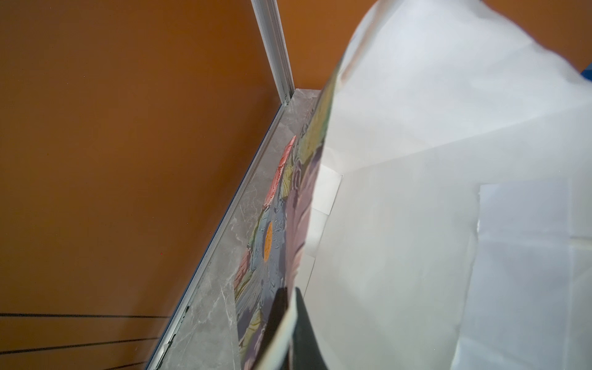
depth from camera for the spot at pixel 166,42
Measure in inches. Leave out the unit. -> 12.0
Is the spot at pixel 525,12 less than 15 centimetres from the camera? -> no
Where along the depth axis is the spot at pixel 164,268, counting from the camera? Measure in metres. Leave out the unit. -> 0.367
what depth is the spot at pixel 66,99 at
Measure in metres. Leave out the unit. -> 0.222
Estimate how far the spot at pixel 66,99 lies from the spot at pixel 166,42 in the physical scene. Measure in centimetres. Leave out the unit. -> 14.9
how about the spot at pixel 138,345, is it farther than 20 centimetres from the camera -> yes
